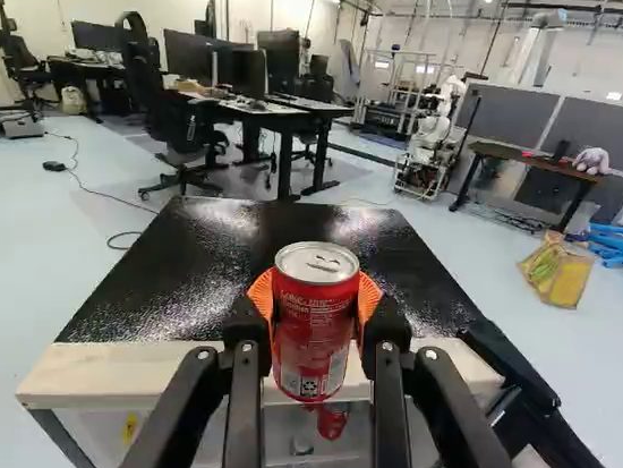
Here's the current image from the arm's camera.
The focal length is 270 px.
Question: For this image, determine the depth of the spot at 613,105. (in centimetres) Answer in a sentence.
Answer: From the viewpoint of this photo, the spot at 613,105 is 224 cm away.

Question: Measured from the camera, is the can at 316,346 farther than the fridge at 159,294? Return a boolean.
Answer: False

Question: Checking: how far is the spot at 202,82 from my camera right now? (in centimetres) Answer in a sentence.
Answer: The z-distance from the camera to the spot at 202,82 is 252 cm.

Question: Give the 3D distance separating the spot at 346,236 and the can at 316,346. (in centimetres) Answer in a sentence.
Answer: The can at 316,346 lies at a distance from the spot at 346,236 of about 31 cm.

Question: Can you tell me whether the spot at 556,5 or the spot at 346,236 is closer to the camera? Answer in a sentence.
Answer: Between the spot at 556,5 and the spot at 346,236, the lens is nearest to the spot at 346,236.

